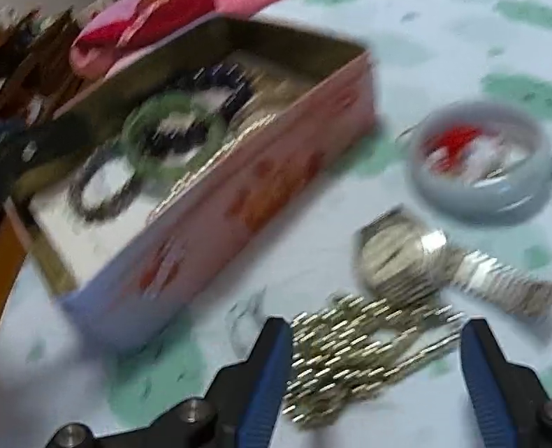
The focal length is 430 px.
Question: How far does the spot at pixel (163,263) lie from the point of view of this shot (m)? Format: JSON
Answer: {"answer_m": 0.172}

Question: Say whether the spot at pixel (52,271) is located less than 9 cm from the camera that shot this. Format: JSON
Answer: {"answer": false}

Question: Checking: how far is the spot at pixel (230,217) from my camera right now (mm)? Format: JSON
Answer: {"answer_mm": 190}

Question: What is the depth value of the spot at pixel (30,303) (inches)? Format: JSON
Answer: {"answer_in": 8.4}

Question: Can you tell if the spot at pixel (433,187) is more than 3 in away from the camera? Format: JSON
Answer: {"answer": true}

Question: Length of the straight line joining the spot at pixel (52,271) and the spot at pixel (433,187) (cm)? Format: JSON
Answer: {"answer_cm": 18.0}

